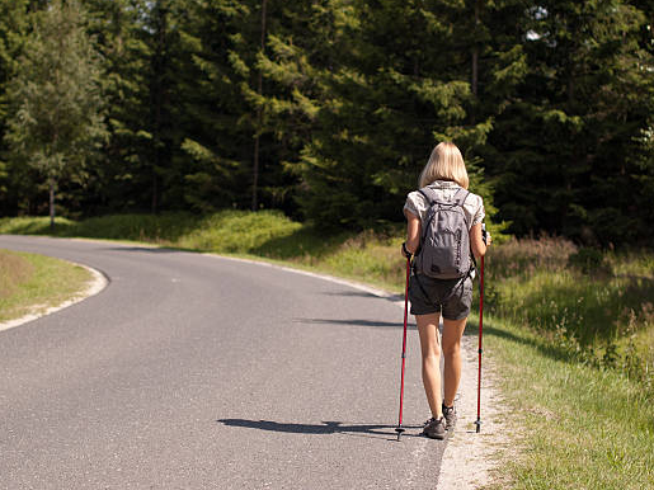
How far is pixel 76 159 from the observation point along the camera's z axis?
138ft

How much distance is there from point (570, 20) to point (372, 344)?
18973 mm

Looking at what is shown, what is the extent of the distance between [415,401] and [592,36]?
21.1 m

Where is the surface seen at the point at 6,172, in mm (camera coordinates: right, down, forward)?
(-22712, -5186, 46726)

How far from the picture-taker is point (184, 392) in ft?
21.2

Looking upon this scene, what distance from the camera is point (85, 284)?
49.9 ft

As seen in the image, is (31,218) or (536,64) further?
(31,218)

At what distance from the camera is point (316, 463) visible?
15.2 feet

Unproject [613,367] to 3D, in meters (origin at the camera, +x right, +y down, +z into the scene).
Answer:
(4.37, 1.86, 9.92)

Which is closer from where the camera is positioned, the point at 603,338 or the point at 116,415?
the point at 116,415

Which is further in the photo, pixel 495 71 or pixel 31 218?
pixel 31 218

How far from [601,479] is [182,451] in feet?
9.54

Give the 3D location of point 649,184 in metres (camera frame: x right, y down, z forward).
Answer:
(9.18, -1.72, 18.50)

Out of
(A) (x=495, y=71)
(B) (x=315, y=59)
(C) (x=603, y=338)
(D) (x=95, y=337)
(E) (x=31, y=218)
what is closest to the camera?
(D) (x=95, y=337)

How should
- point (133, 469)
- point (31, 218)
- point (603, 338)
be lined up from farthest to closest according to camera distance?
point (31, 218) → point (603, 338) → point (133, 469)

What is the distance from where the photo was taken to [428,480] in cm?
435

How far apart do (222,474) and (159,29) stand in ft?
140

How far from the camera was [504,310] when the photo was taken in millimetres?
15077

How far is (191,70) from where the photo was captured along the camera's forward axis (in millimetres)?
38254

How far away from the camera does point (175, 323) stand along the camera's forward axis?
10.6 m

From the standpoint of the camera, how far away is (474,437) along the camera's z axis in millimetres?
5254

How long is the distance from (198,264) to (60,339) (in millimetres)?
12273

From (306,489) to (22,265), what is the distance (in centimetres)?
1524
